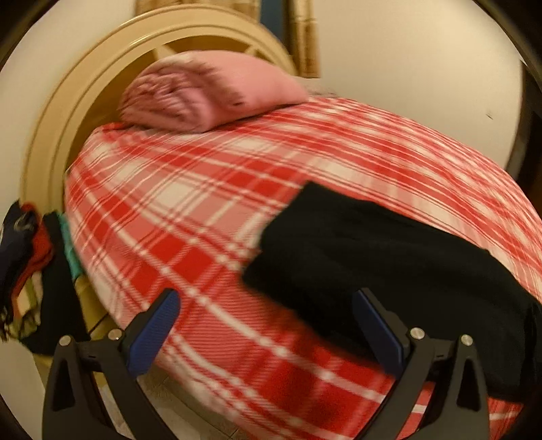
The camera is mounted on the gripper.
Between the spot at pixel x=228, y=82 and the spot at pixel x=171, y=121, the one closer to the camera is the spot at pixel x=228, y=82.
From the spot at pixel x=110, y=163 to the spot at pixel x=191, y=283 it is 36.4 centimeters.
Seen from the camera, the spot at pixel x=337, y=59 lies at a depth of 122.2 centimeters.
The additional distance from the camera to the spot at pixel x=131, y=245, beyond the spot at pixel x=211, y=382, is 7.7 centimeters.
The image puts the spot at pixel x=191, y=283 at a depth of 16.5 centimeters.
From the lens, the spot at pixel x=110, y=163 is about 33.2 centimeters away.
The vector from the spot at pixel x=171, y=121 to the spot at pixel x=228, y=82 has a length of 16.8 centimeters.
